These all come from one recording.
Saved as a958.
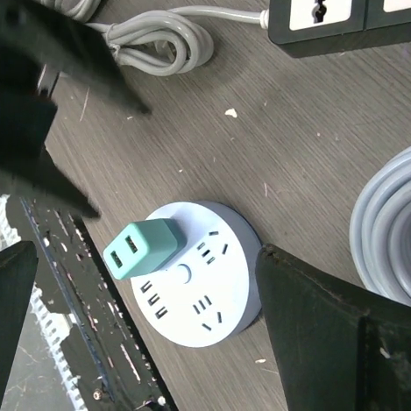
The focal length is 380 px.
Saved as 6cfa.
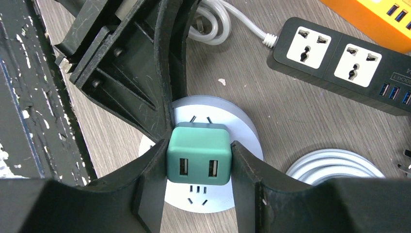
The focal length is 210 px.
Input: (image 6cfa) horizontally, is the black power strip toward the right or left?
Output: Right.
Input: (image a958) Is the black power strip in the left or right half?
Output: Right.
